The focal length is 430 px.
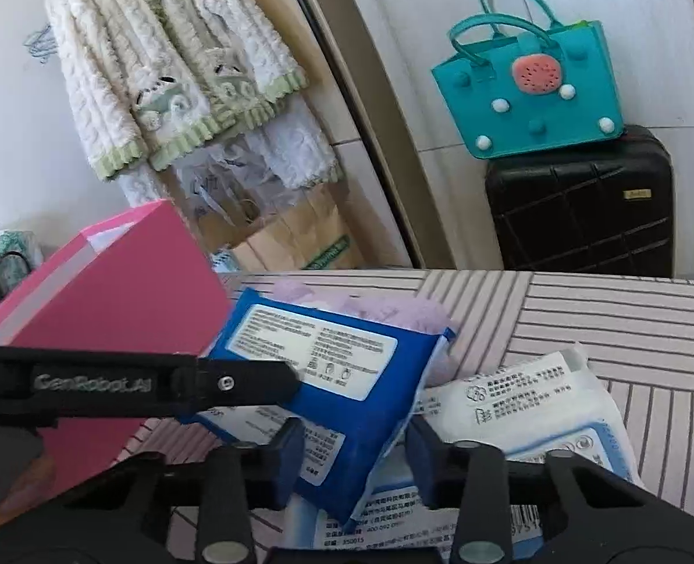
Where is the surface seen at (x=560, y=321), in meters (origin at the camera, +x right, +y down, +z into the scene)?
(0.108, 0.018, 0.201)

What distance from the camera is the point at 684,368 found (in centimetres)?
14.7

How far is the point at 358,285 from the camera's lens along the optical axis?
30.6 centimetres

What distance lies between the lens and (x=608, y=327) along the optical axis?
186 millimetres

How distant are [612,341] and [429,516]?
0.124m

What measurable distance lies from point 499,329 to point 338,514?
0.129 m

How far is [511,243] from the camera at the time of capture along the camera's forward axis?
0.768 meters

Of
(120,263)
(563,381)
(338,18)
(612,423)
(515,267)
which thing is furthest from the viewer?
(338,18)

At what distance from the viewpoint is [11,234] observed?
1.044m

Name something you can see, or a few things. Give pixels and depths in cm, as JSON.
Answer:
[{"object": "white pack", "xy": [532, 399], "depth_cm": 15.1}, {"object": "fluffy cardigan", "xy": [171, 61], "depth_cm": 84.8}]

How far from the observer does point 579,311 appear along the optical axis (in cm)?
20.3

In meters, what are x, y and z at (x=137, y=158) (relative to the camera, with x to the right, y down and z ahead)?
(-0.454, -0.280, 0.845)

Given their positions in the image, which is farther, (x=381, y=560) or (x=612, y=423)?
(x=612, y=423)

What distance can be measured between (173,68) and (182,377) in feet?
3.149

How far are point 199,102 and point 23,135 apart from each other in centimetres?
79.2

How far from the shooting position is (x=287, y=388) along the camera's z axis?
16.2 cm

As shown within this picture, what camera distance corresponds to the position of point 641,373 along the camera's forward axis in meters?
0.157

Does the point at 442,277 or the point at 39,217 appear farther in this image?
the point at 39,217
